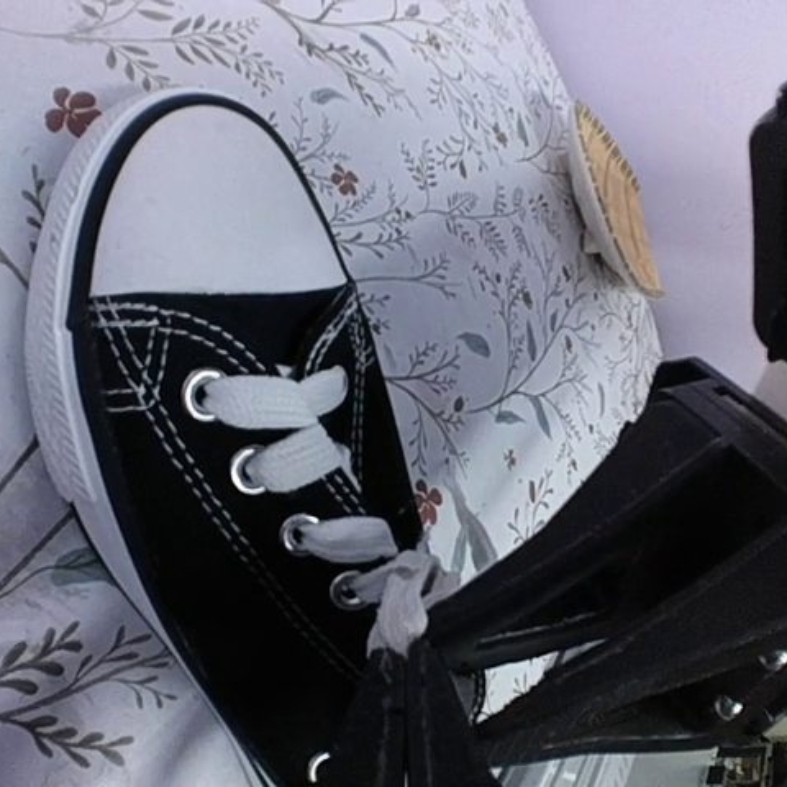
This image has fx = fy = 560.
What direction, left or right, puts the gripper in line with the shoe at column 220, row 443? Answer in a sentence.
The shoe at column 220, row 443 is positioned to the gripper's left.
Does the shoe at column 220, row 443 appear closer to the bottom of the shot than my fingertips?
No.
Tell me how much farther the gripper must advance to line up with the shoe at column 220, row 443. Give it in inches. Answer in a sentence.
The gripper's remaining advance to be level with the shoe at column 220, row 443 is 0.8 inches.
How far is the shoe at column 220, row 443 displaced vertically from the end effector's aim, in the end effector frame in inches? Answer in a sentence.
Aligning the fingers with the shoe at column 220, row 443, as seen in the wrist camera, takes a vertical move of 1.4 inches up.
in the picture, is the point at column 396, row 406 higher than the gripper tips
Yes.
